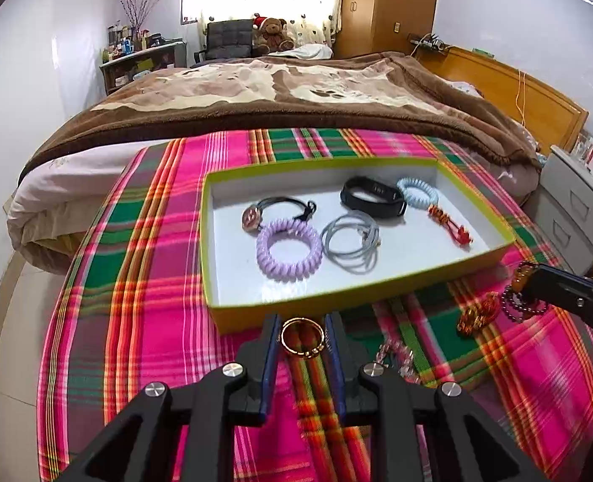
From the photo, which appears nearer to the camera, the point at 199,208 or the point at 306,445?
the point at 306,445

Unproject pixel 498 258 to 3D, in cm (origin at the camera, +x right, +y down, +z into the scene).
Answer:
(20.0, 1.5, 19.9)

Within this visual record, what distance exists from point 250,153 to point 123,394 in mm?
300

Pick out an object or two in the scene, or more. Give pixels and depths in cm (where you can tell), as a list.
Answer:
- brown blanket (284, 90)
- black wristband (373, 195)
- purple coil band (287, 249)
- red knotted cord (451, 223)
- plaid cloth (158, 301): 16.7 cm
- clear pink bead bracelet (398, 355)

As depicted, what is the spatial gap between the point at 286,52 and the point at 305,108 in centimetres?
193.6

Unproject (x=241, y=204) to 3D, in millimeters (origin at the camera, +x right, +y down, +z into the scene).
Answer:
(-54, -36, 246)

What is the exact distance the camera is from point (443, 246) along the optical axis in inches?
8.67

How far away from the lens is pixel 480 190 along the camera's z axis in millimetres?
310

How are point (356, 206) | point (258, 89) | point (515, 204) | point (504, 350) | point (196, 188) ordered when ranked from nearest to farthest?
point (504, 350)
point (356, 206)
point (196, 188)
point (515, 204)
point (258, 89)

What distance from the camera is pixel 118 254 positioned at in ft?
0.633

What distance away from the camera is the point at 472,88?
106.8 cm

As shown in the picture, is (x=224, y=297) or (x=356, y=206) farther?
(x=356, y=206)

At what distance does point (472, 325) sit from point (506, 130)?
0.940 m

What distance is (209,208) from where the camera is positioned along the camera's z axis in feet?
0.709

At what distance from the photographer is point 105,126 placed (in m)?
0.428

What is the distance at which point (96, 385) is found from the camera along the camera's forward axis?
0.113 meters

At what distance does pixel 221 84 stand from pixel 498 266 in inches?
39.83

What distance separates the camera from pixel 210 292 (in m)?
0.147
